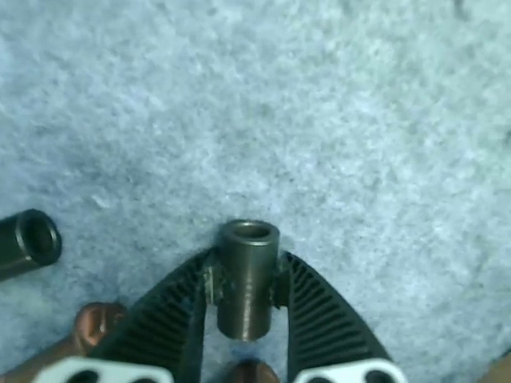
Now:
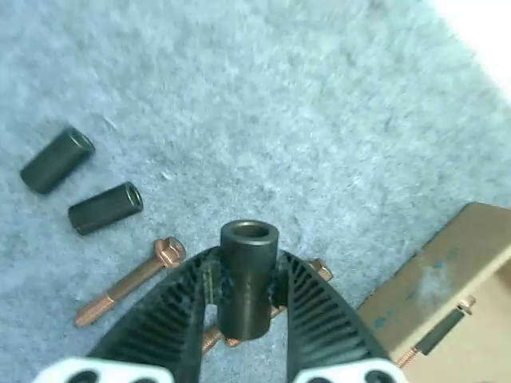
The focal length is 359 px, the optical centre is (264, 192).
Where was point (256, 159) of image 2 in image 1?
[265, 183]
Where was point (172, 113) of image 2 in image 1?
[110, 91]
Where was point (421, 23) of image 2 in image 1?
out of view
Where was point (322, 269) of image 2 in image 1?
hidden
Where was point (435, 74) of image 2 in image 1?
out of view
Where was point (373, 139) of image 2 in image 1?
[480, 159]
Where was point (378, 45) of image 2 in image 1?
out of view
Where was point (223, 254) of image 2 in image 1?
on the gripper
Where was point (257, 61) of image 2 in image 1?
out of view
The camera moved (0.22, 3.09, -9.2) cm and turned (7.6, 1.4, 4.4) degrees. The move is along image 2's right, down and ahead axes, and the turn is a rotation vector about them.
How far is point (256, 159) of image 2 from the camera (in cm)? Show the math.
Same point in image 1: (265, 183)
Lens distortion: small
Corrected for the turn = (265, 183) rotated by (-7.6, -1.4, -4.4) degrees = (257, 231)
Shift in y = 231 − 159 = 72 px
Pixels from centre = 231 − 192 = 39 px
Depth = (focal length × move down − pixels from centre × move ahead) ÷ shift = (359 × 3.09 − 39 × (-9.2)) ÷ 72 = (1109.31 − (-358.8)) ÷ 72 = 1468.11 ÷ 72 = 20.4 cm
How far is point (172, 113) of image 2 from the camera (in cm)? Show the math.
Same point in image 1: (110, 91)
Lens distortion: small
Corrected for the turn = (110, 91) rotated by (-7.6, -1.4, -4.4) degrees = (98, 152)
Shift in x = 98 − 172 = -74 px
Pixels from centre = 98 − 264 = -166 px
Depth = (focal length × move right − pixels from centre × move ahead) ÷ shift = (359 × 0.22 − (-166) × (-9.2)) ÷ (-74) = (78.98 − 1527.2) ÷ (-74) = -1448.22 ÷ (-74) = 19.6 cm
